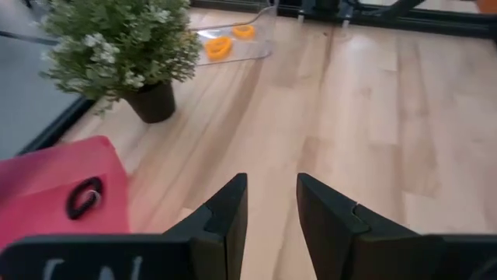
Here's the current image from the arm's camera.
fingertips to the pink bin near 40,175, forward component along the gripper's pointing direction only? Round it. 20 centimetres.
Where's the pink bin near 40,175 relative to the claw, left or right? Left.
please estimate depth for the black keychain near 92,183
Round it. 35 centimetres.
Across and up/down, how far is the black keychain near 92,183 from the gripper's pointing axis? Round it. Left by 24 centimetres; down by 12 centimetres.
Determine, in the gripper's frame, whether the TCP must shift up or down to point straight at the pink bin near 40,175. Down.
